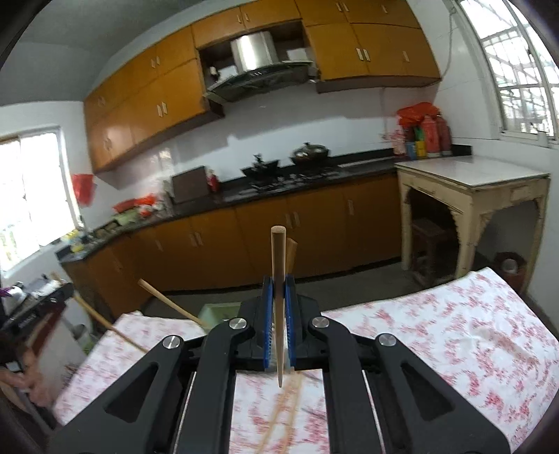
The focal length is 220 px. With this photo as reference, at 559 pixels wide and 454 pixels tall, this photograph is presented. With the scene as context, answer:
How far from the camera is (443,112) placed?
4.272 feet

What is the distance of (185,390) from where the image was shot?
0.159 ft

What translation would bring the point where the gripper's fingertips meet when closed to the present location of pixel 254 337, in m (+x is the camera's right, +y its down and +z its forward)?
(-0.010, 0.004, -0.059)

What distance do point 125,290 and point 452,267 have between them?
2599 mm

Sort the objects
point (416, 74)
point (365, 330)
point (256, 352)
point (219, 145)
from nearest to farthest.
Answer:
point (256, 352), point (365, 330), point (416, 74), point (219, 145)

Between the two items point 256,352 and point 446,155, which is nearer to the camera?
point 256,352

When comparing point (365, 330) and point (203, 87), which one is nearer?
point (365, 330)

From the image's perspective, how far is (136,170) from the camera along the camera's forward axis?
6.673 feet

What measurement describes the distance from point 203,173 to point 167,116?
2.177 feet

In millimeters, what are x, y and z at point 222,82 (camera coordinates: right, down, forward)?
(-408, -1040, 1266)

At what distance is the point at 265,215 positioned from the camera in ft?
4.82

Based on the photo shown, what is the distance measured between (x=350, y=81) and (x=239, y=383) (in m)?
1.89

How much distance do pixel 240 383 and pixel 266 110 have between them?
1.94 metres

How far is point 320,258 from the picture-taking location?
1550mm

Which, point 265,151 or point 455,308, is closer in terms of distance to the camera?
point 455,308

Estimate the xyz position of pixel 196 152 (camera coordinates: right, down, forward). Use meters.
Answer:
(-0.804, -0.732, 1.911)

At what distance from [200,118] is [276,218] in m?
1.07

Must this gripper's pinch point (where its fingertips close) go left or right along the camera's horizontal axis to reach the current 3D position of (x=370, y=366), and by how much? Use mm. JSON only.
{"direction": "right", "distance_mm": 30}

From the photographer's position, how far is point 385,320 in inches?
15.63

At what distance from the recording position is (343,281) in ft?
5.02

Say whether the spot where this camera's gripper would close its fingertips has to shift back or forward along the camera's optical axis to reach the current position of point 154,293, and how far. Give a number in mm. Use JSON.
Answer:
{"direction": "forward", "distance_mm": 148}

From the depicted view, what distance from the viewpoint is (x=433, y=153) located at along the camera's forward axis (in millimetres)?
1356

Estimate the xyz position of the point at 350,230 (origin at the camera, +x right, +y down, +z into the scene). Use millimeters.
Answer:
(495, 25, 1453)

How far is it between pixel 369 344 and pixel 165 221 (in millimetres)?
1767

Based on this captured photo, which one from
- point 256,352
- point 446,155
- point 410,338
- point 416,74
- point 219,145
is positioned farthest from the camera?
point 219,145

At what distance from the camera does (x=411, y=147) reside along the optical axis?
59.89 inches

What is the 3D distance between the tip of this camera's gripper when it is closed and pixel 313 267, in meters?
1.50
